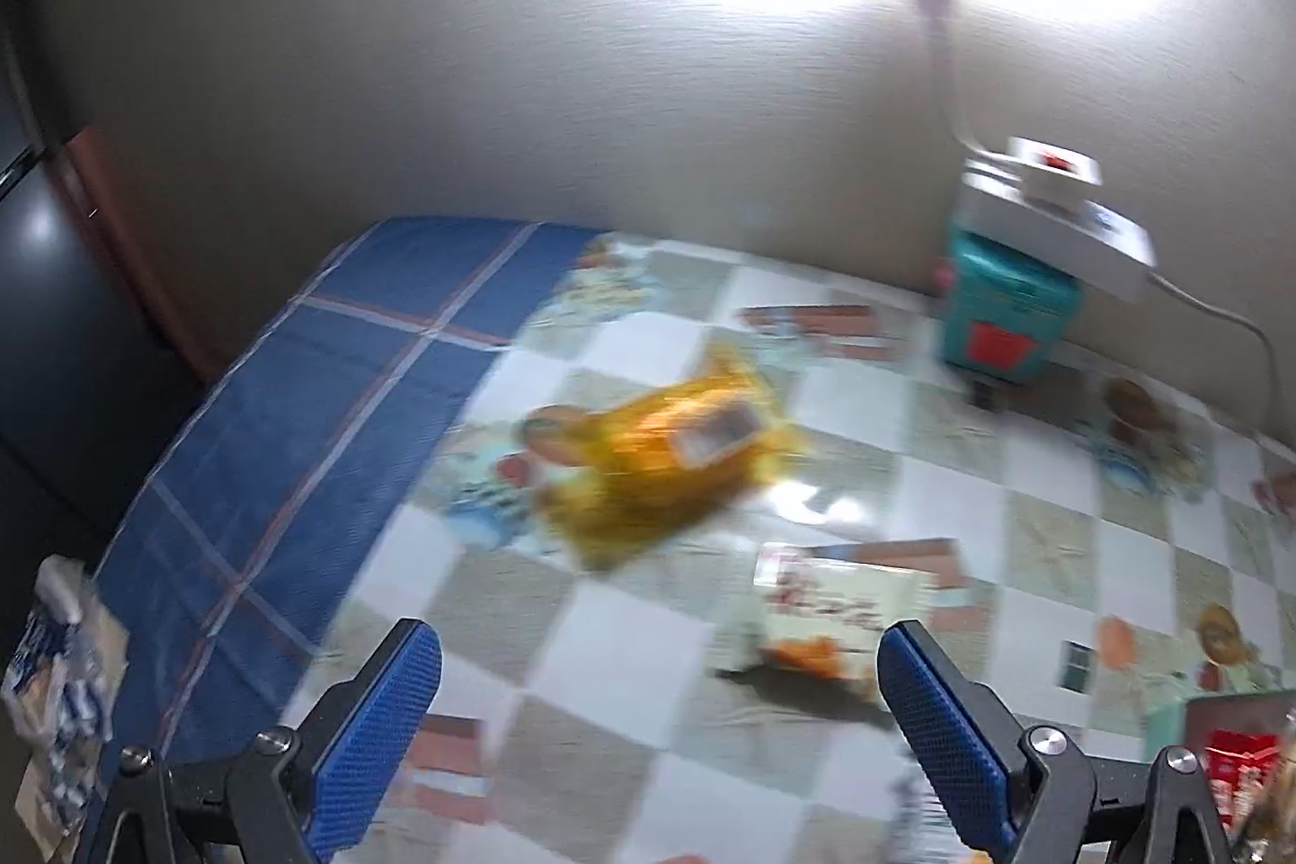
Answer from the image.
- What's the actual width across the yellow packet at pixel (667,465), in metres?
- Around 0.067 m across.
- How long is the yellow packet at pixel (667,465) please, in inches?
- Probably 5.0 in.
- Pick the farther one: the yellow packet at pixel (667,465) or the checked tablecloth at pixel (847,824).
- That's the yellow packet.
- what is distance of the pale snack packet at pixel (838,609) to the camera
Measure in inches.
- I'd estimate 8.6 in.
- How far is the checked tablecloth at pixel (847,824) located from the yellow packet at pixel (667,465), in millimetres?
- About 178 mm.
